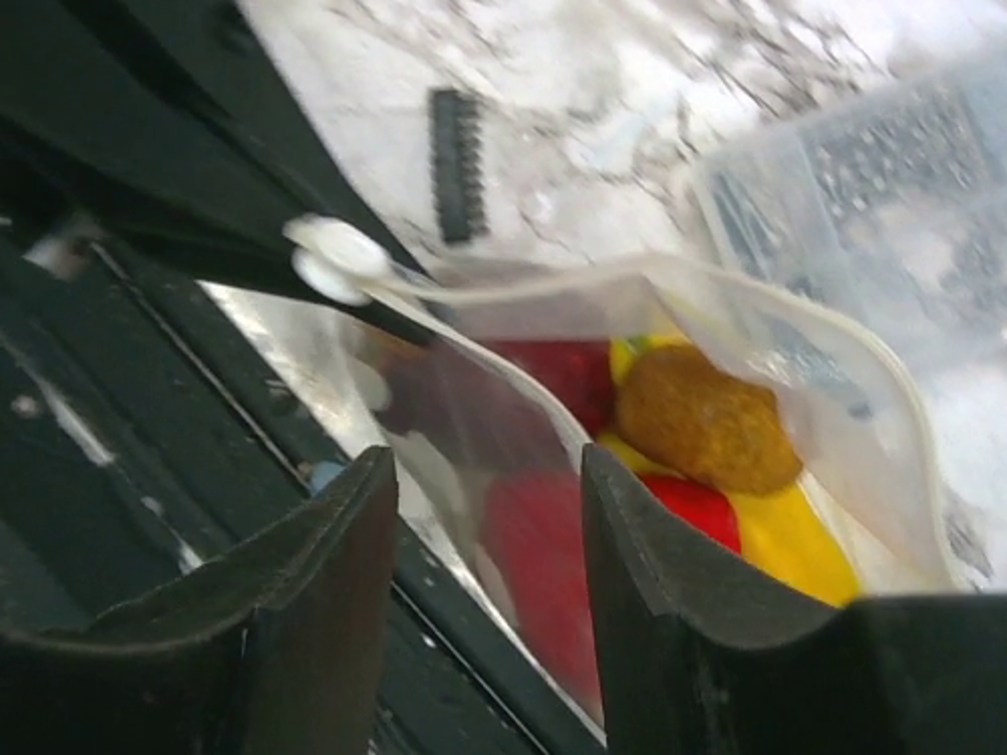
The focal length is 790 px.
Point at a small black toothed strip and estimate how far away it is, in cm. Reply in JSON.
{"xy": [456, 166], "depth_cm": 39.5}
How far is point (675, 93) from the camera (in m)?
0.40
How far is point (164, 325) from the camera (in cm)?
40.3
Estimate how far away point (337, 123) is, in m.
0.40
